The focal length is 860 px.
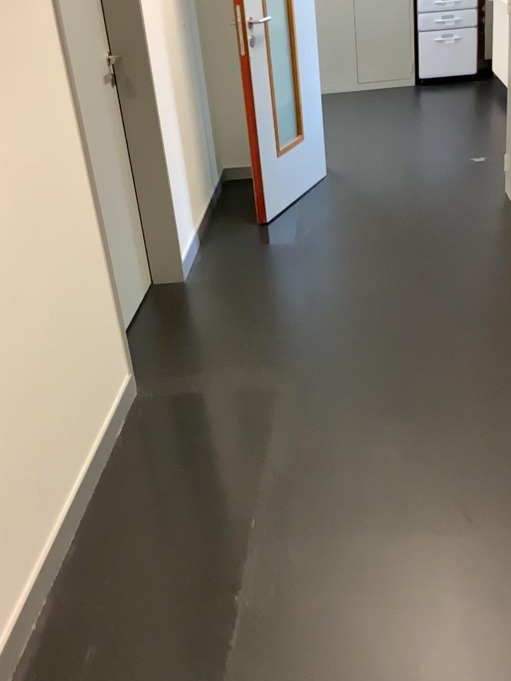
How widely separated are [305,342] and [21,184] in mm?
1414

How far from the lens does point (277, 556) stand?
2230mm

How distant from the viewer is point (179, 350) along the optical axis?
11.0 ft

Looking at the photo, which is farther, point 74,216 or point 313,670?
point 74,216

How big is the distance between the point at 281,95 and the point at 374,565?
3.16m

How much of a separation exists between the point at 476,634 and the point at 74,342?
1.38 metres

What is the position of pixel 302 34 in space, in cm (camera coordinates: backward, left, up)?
(-480, -26, 171)

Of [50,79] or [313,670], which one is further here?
[50,79]

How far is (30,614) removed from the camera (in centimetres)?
212

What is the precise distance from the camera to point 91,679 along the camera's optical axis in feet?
6.33

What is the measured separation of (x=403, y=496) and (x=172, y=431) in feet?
2.75

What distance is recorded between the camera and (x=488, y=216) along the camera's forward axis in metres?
4.35

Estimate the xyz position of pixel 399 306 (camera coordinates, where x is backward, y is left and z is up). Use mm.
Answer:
(-3499, -586, 141)

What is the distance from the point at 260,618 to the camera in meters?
2.04

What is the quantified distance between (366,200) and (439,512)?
2760mm

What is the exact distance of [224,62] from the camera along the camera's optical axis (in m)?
4.75

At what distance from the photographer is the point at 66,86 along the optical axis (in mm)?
2659

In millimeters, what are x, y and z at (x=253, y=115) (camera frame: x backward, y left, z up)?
(-4359, 12, 1139)

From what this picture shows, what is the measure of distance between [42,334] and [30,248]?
0.74ft

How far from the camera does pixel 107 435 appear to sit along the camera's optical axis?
2.82 m
